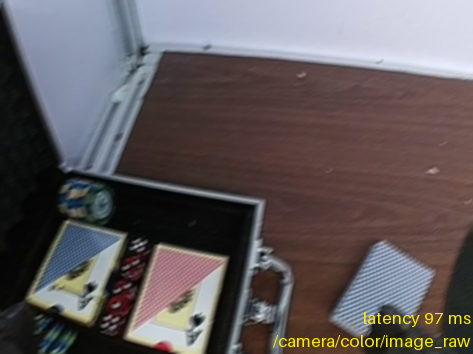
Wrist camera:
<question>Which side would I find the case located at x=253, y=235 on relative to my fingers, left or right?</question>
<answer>right</answer>
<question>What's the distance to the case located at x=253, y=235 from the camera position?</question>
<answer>339 mm</answer>
